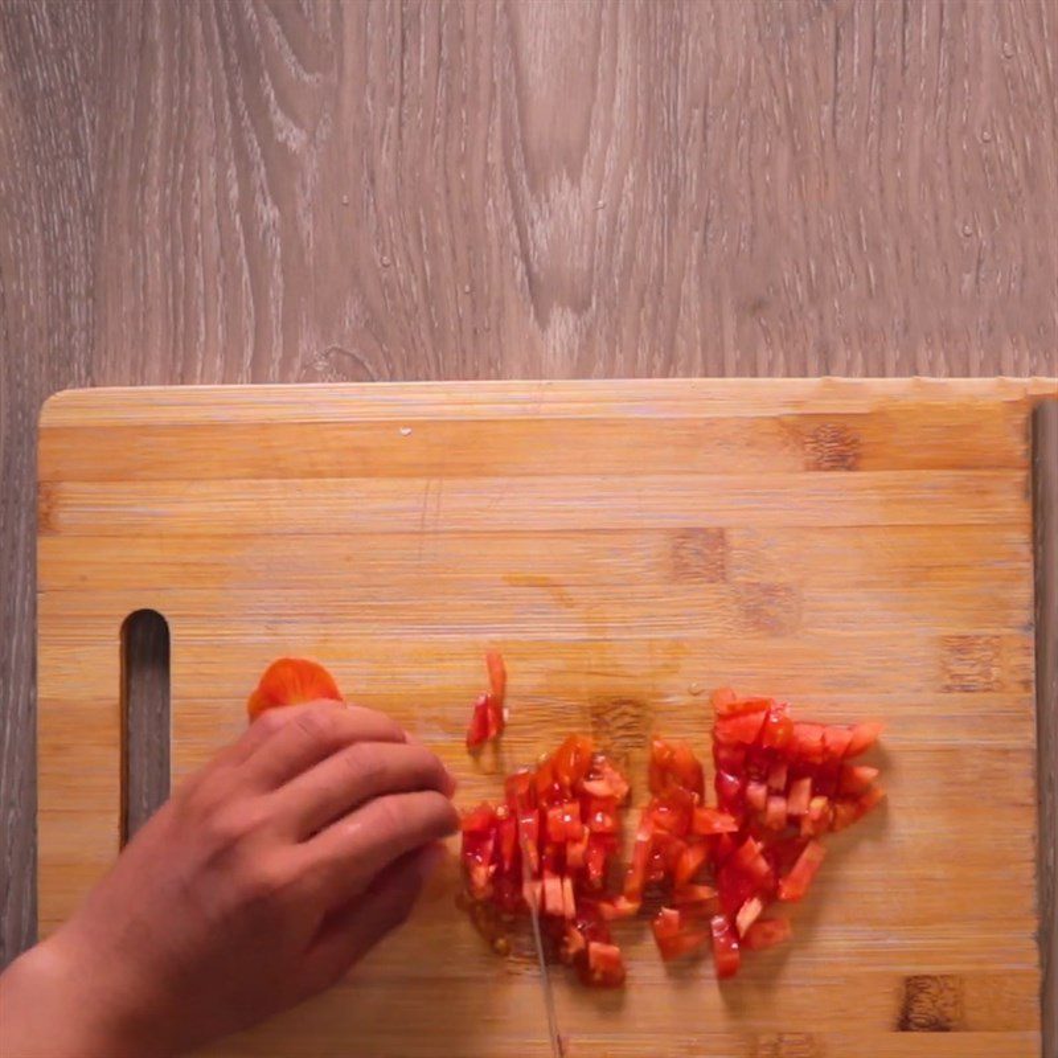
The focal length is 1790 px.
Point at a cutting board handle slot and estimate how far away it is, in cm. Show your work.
Location: (144, 718)
Endpoints: (123, 843), (147, 610)
Span in pixels = √((147 − 123)² + (843 − 610)²) = 234 px
Actual span ≈ 7.9 cm
Distance from the camera = focal length × actual span ÷ span in pixels = 1790 × 7.9 ÷ 234 = 60.4 cm
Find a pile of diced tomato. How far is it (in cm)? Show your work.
Location: (673, 837)
Endpoints: (471, 893), (876, 786)
Span in pixels = √((876 − 471)² + (893 − 786)²) = 419 px
Actual span ≈ 13.7 cm
Distance from the camera = focal length × actual span ÷ span in pixels = 1790 × 13.7 ÷ 419 = 58.5 cm
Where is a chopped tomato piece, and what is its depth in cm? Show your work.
Location: (489, 705)
Endpoints: (475, 749), (500, 656)
Span in pixels = √((500 − 475)² + (749 − 656)²) = 96 px
Actual span ≈ 3.2 cm
Distance from the camera = focal length × actual span ÷ span in pixels = 1790 × 3.2 ÷ 96 = 59.7 cm
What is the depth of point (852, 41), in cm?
62.0
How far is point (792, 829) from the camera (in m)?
0.592
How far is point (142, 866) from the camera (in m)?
0.557
